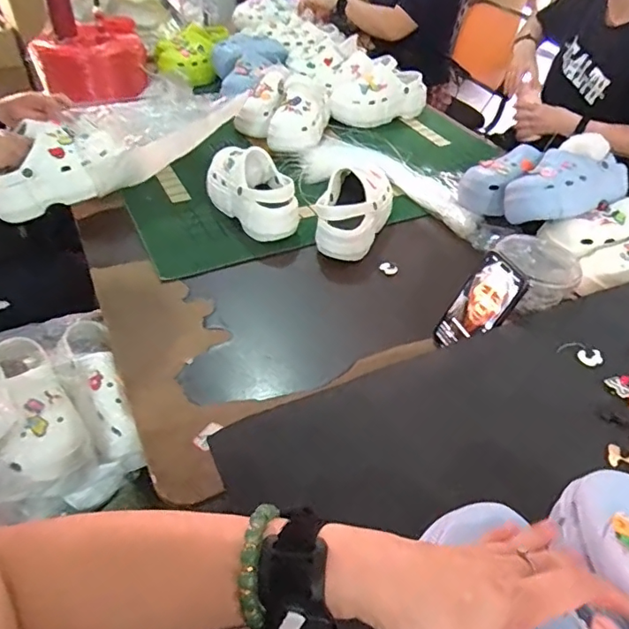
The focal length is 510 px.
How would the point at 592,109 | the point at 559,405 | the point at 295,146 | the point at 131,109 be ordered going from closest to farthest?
the point at 559,405 → the point at 131,109 → the point at 295,146 → the point at 592,109

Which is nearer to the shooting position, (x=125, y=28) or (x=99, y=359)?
(x=99, y=359)

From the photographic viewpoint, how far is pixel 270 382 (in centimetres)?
69.2

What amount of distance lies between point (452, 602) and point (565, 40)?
154.0 cm

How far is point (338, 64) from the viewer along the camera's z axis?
1381mm

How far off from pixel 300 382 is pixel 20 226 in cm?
59.5

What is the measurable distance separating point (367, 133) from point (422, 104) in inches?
10.35

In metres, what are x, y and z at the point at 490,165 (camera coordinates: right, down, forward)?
(0.339, -0.287, 0.987)

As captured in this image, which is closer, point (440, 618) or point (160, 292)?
point (440, 618)

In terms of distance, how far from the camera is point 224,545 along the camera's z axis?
0.30 meters

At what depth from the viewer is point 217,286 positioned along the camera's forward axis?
83.8cm

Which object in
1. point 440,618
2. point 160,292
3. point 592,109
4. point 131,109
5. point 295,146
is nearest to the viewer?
point 440,618

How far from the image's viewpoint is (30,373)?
651 millimetres

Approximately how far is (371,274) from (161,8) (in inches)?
51.93

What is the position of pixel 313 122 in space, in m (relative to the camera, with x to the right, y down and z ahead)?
(-0.003, -0.433, 1.157)

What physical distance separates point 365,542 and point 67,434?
49.3 cm

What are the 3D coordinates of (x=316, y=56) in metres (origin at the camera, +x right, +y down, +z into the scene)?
(0.006, -0.717, 1.423)

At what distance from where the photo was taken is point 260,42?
1427mm

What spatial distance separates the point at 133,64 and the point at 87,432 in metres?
1.06

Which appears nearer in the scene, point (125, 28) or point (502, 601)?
point (502, 601)

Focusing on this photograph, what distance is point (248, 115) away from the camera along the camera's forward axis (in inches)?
47.59

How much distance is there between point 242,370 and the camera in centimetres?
70.3

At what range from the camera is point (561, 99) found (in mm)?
1426
